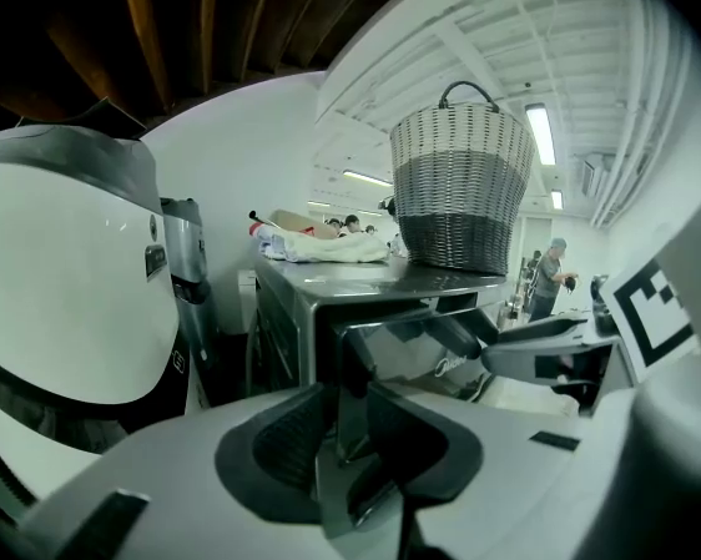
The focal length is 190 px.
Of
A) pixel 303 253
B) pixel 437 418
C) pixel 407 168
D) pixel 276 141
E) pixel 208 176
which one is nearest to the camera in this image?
pixel 437 418

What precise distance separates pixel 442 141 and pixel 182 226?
1.022 meters

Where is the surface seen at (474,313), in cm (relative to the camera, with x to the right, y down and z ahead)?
(11.7, 3.1, 15.8)

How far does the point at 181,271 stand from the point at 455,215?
1053mm

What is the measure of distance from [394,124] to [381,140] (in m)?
0.378

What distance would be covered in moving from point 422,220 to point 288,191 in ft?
4.468

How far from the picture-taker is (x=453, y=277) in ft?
0.904

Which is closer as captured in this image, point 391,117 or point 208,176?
point 208,176

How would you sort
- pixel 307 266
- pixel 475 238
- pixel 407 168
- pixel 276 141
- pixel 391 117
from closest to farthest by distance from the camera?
pixel 307 266 < pixel 475 238 < pixel 407 168 < pixel 276 141 < pixel 391 117

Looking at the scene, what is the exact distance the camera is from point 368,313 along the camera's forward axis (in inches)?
5.32

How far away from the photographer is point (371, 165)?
357.0 cm

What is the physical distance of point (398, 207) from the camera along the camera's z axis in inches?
21.42

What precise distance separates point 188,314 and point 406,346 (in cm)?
96.8

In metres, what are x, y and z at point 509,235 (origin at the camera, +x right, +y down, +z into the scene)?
(0.432, -0.127, 0.423)

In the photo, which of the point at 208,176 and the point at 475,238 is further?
the point at 208,176

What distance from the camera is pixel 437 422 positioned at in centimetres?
5.9

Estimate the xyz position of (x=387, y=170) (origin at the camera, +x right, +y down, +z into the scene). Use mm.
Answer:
(783, -2328, 3667)

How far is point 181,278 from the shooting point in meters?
0.677

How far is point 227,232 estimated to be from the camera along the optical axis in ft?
4.017

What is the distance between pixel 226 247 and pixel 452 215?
1430mm

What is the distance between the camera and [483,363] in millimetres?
158

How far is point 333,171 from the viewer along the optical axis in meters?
4.009

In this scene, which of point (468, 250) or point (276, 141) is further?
point (276, 141)
